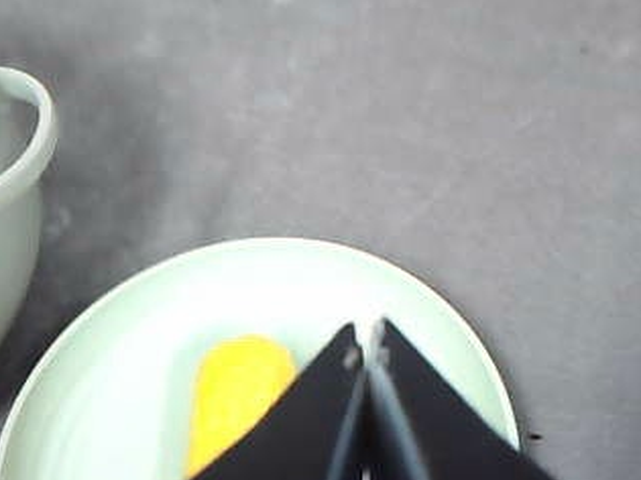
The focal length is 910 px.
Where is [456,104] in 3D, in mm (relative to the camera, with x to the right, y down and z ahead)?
(76, -75, 504)

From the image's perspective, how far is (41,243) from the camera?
0.457 metres

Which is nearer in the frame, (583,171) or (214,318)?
(214,318)

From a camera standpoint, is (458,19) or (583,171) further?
(458,19)

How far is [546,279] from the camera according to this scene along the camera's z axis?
435 millimetres

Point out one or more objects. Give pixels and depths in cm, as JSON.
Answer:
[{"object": "corn", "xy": [235, 397], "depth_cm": 36.0}, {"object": "plate", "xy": [106, 434], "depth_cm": 39.3}]

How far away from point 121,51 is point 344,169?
160mm

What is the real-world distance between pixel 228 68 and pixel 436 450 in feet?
1.494

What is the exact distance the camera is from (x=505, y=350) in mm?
414

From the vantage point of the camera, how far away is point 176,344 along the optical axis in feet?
1.352

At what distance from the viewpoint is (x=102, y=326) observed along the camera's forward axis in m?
0.403

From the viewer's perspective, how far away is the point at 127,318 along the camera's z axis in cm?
40.8

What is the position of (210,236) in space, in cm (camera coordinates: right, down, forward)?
(-5.4, -0.2, 45.6)

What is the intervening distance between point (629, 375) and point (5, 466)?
26.0cm

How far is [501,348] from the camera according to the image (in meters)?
0.415

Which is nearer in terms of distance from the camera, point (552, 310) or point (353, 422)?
point (353, 422)

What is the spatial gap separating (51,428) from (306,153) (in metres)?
0.188

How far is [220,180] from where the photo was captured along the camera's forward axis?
1.570 feet
